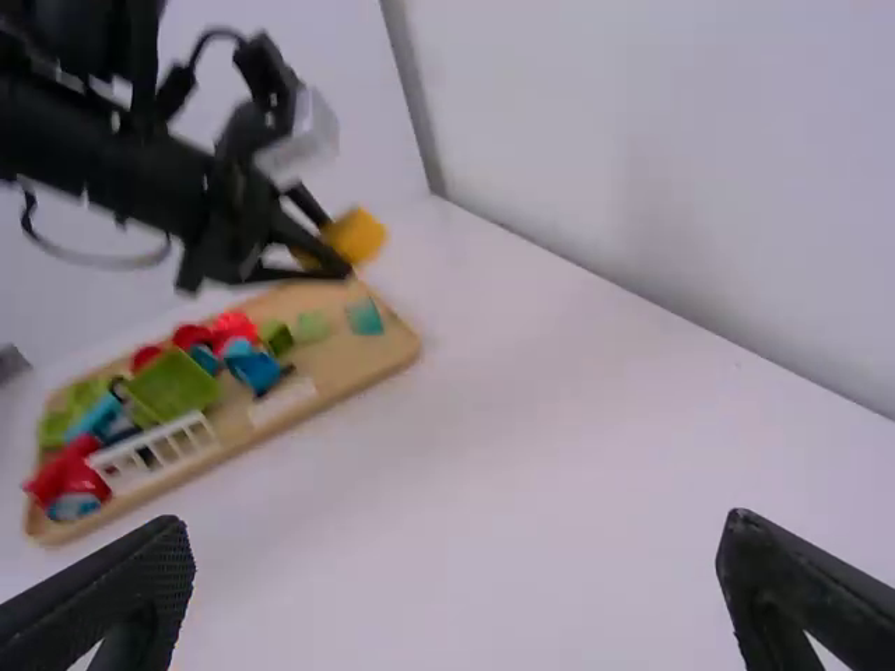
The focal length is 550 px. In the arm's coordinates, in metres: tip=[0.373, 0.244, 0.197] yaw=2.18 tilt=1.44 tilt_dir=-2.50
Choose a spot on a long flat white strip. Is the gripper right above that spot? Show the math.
Long flat white strip: at (285, 404)
Going straight down, the gripper lands: below the image
Error right in the image ≈ -0.206 m
Error up in the image ≈ 0.332 m
Image right, in the arm's axes = (cos(yaw), sin(yaw)) = (cos(2.18), sin(2.18)) = (-0.572, 0.820)
Image up, in the arm's axes = (-sin(yaw), cos(yaw)) = (-0.820, -0.572)
Move = error right · image right + error up · image up = -0.206 · (-0.572, 0.820) + 0.332 · (-0.820, -0.572) = (-0.154, -0.359) m
Target = tip + move = (0.373, 0.244) + (-0.154, -0.359) = (0.219, -0.115) m
Length of the move = √((-0.154)² + (-0.359)²) = 0.391 m
Lined up (within 0.02 m)? 0.391 ≥ 0.02, so no
